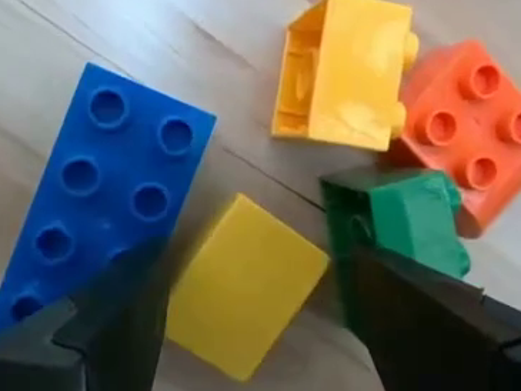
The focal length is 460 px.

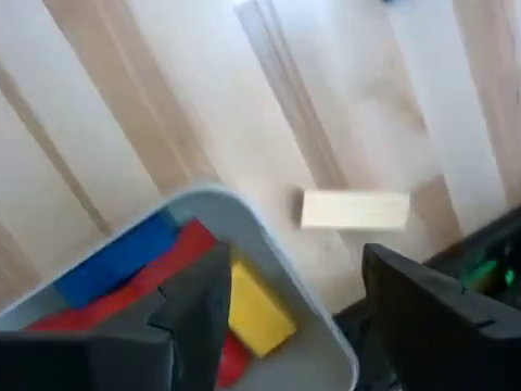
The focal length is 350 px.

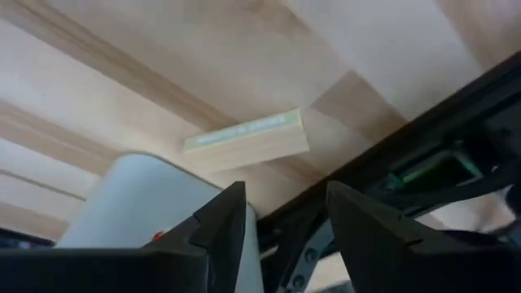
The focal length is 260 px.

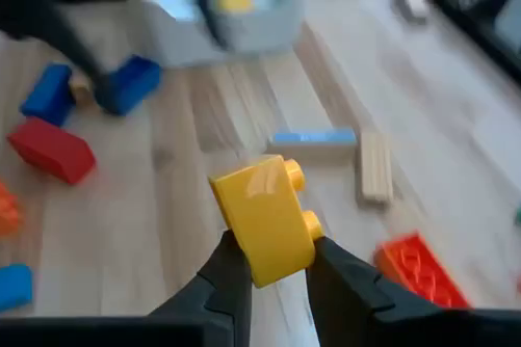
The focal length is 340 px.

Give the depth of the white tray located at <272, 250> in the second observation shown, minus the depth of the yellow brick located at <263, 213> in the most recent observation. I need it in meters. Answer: 0.153 metres
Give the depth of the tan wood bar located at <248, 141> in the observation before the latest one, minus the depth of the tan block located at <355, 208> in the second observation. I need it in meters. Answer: -0.075 metres
